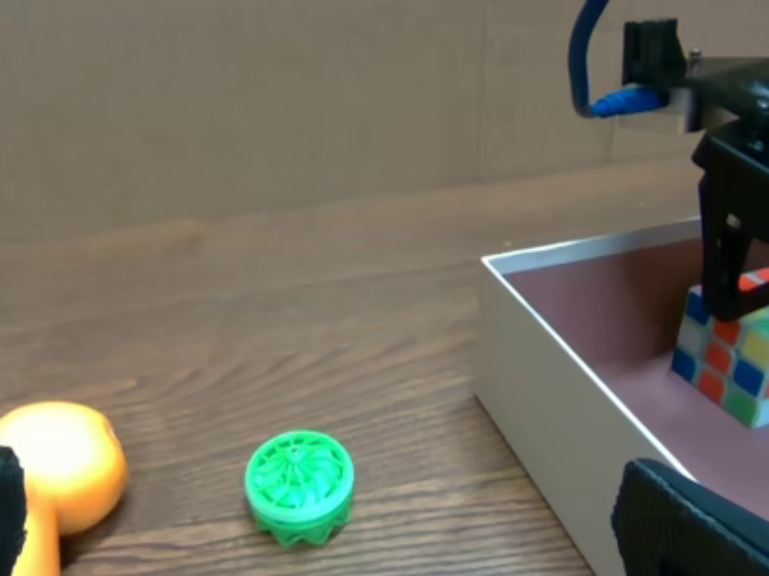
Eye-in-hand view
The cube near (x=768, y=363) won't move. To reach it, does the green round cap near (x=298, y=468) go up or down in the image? Up
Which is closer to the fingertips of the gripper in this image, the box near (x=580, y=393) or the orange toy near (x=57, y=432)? The box
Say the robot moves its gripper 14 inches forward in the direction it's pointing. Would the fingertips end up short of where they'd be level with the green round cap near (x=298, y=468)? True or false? False
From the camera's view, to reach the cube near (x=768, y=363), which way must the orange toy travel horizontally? Right
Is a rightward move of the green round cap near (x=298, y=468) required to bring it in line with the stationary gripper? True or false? True
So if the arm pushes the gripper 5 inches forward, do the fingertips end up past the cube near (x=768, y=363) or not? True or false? False
